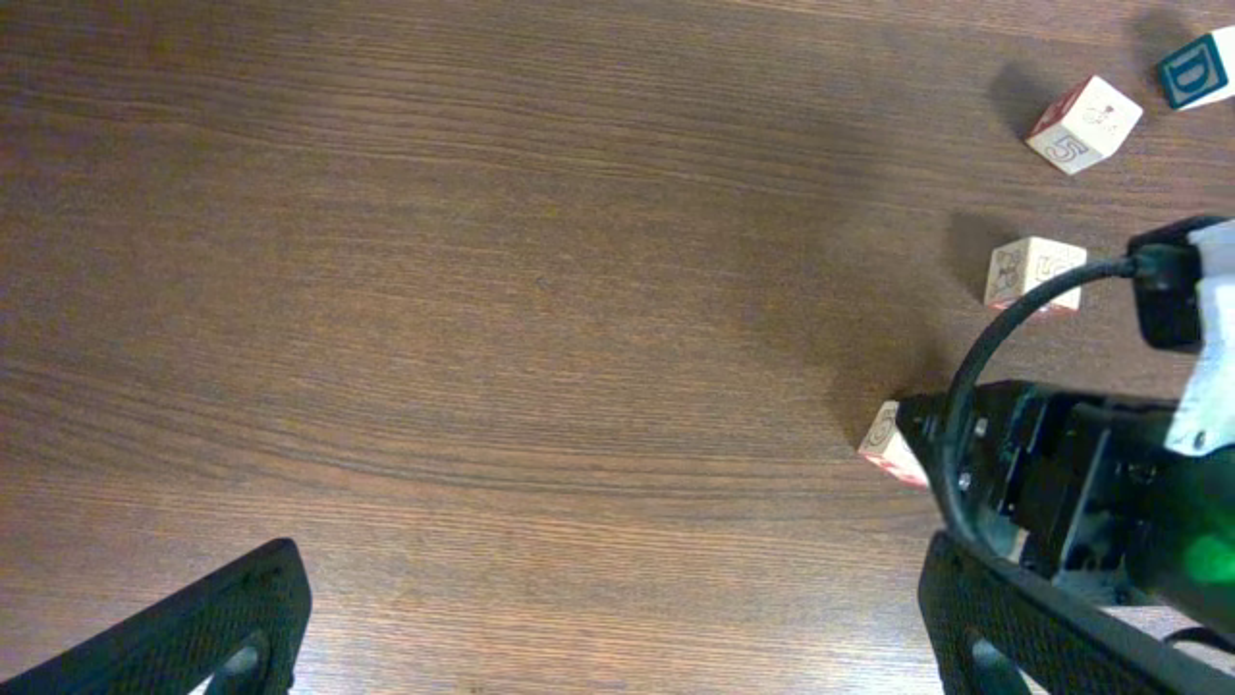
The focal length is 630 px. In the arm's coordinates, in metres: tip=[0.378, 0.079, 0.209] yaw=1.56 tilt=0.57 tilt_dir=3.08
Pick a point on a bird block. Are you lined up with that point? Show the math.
Bird block: pixel (1027, 261)
Going straight down, the gripper lands at: (603, 467)
Gap right in the picture ≈ 0.205 m
Gap up in the picture ≈ 0.100 m
Picture right, in the arm's axes = (cos(yaw), sin(yaw)) = (cos(1.56), sin(1.56)) = (0.011, 1.000)
Picture up, in the arm's axes = (-sin(yaw), cos(yaw)) = (-1.000, 0.011)
Move = gap right × picture right + gap up × picture up = 0.205 × (0.011, 1.000) + 0.100 × (-1.000, 0.011) = (-0.098, 0.206) m
Target = tip + move = (0.378, 0.079) + (-0.098, 0.206) = (0.280, 0.285) m
Distance to move = √((-0.098)² + 0.206²) = 0.228 m
Lined up (within 0.02 m)? 0.228 ≥ 0.02, so no
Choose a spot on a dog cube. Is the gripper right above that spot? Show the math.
Dog cube: pixel (1083, 128)
Going straight down, the gripper lands at: (603, 467)
Gap right in the picture ≈ 0.237 m
Gap up in the picture ≈ 0.169 m
Picture right, in the arm's axes = (cos(yaw), sin(yaw)) = (cos(1.56), sin(1.56)) = (0.011, 1.000)
Picture up, in the arm's axes = (-sin(yaw), cos(yaw)) = (-1.000, 0.011)
Move = gap right × picture right + gap up × picture up = 0.237 × (0.011, 1.000) + 0.169 × (-1.000, 0.011) = (-0.166, 0.239) m
Target = tip + move = (0.378, 0.079) + (-0.166, 0.239) = (0.212, 0.318) m
Distance to move = √((-0.166)² + 0.239²) = 0.291 m
Lined up (within 0.02 m)? 0.291 ≥ 0.02, so no
